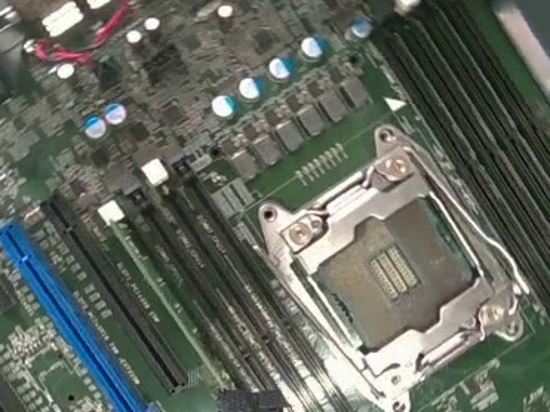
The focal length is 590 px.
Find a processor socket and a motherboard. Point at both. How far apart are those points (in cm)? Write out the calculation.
Processor socket: pixel (403, 282), depth ≈ 23.4 cm
Motherboard: pixel (309, 185), depth ≈ 23.4 cm
Difference across the image ≈ 5.4 cm
Depth difference = 23.4 - 23.4 = 0.0 cm
Distance = sqrt(difference across the image^2 + depth difference^2) = sqrt(5.4^2 + 0.0^2) = 5.4 cm
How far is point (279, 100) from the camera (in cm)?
23.2
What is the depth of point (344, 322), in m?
0.234
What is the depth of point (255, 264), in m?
0.233
